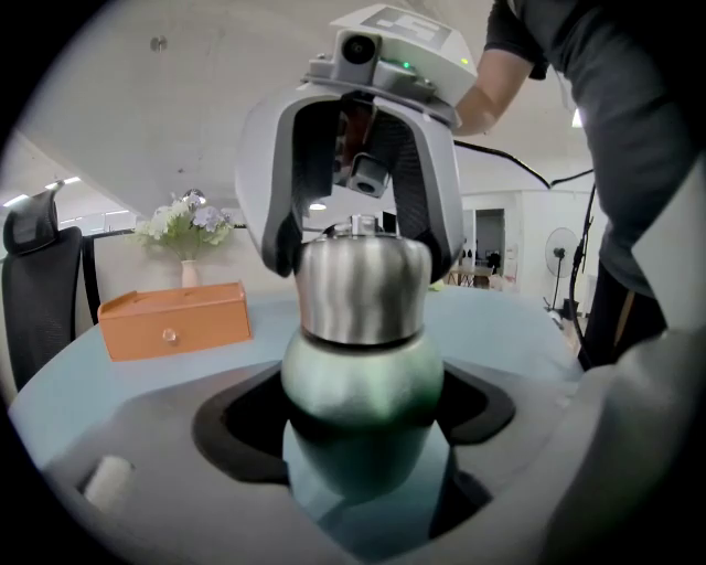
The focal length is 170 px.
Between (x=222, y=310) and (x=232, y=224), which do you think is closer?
(x=222, y=310)

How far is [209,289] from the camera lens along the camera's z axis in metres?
0.28

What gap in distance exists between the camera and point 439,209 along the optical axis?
0.06 m

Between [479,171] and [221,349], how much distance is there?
4.37 meters

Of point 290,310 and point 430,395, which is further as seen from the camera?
point 290,310

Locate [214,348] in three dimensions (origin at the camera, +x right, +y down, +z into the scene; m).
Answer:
(-0.213, 0.103, 0.198)

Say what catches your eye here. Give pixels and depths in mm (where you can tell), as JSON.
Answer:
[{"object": "travel cup", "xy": [360, 382], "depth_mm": 57}, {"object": "pale blue table", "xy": [519, 331]}]

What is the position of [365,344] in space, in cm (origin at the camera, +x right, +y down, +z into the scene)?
(0.4, 2.5, 6.1)

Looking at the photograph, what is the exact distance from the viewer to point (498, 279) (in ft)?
8.88

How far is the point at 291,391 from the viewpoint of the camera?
6.7 cm

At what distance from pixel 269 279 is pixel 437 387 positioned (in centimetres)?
65.6

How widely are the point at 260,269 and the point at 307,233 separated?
0.828 ft

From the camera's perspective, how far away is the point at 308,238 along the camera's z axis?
0.70m

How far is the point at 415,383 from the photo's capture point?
2.40 inches

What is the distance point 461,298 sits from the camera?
47.2 centimetres

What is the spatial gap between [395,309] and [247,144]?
93 mm

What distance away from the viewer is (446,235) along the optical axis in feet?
0.20

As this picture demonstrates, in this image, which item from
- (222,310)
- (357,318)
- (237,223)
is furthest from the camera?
(237,223)
